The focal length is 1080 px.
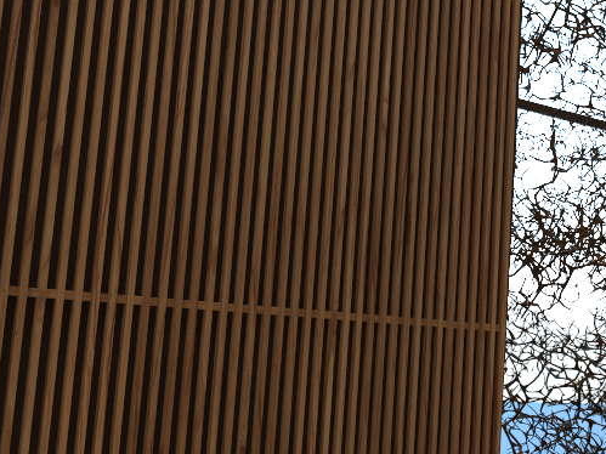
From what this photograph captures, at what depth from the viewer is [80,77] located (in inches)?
181

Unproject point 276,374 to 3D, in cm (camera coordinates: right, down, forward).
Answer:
(-12, 69, 512)

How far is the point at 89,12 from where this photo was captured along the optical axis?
15.2ft

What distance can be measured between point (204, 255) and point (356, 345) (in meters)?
0.95

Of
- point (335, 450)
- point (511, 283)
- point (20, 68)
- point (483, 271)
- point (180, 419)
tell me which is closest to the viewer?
point (20, 68)

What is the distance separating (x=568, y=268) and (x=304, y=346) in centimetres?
200

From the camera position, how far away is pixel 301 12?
5278mm

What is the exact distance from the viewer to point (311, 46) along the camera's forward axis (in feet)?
17.4

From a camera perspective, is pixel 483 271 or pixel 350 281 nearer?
pixel 350 281

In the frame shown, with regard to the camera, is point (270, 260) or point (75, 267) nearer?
point (75, 267)

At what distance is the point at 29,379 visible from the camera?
443cm

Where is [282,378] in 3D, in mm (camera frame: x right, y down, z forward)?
(-96, 718, 5200)

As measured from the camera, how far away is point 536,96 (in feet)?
22.7

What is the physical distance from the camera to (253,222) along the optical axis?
5132 millimetres

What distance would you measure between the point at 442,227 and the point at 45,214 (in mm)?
2215

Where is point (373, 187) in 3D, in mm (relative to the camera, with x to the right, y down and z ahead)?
(366, -205, 5566)

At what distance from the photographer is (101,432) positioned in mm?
4605

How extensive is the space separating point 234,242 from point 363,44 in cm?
126

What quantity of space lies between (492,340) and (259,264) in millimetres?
1588

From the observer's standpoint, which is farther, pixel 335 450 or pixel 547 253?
pixel 547 253

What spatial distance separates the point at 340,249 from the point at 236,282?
2.00ft

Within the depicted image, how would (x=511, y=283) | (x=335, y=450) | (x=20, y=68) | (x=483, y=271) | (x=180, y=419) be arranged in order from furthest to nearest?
1. (x=511, y=283)
2. (x=483, y=271)
3. (x=335, y=450)
4. (x=180, y=419)
5. (x=20, y=68)

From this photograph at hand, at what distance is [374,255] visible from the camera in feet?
18.0
